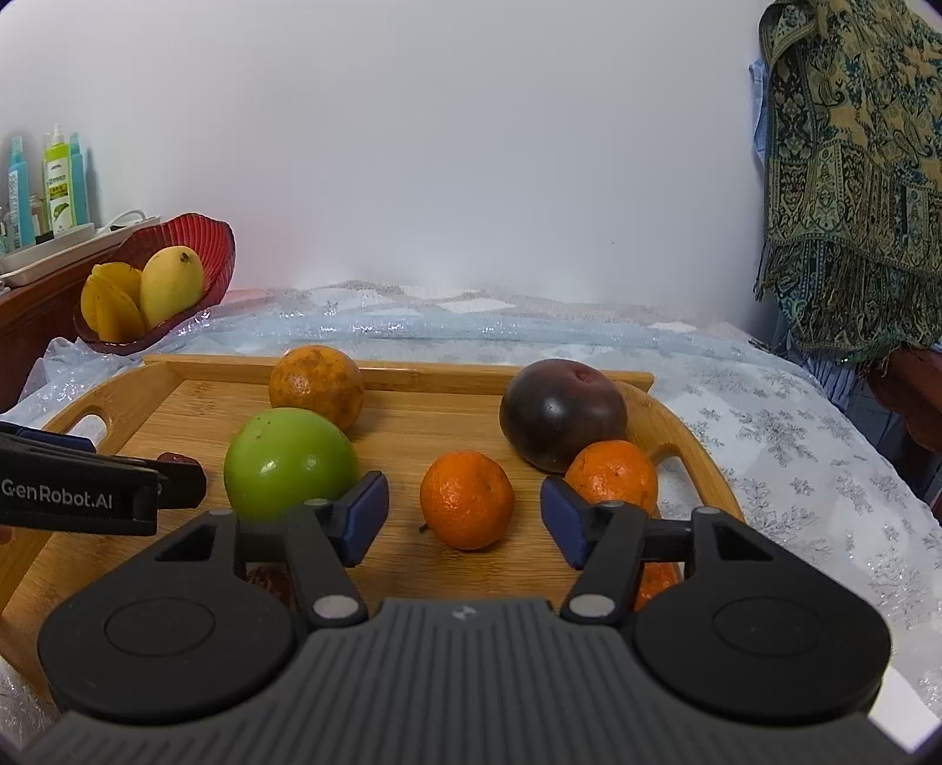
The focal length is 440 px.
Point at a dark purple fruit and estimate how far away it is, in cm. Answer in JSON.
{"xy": [561, 415], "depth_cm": 19.9}
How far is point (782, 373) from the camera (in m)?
0.368
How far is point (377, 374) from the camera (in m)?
0.278
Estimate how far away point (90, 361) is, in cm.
31.6
